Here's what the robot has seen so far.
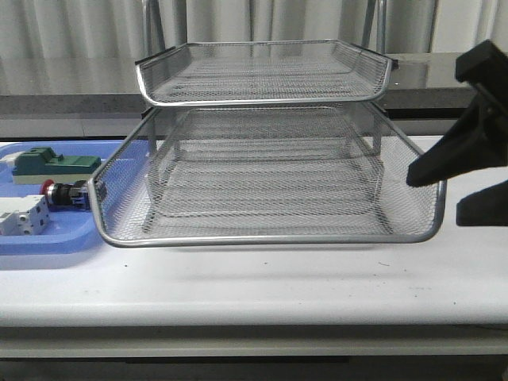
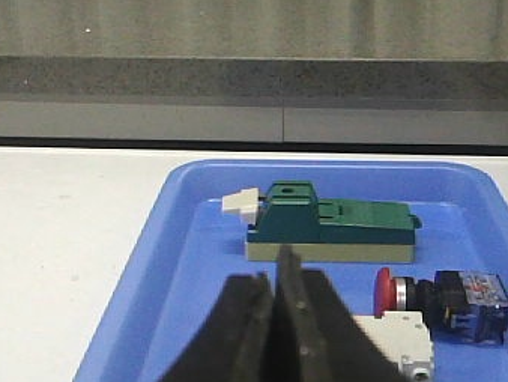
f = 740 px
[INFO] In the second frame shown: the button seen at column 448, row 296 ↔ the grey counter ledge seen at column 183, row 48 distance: 403 millimetres
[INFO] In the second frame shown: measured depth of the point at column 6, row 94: 731 millimetres
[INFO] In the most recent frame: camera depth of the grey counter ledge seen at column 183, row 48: 728 millimetres
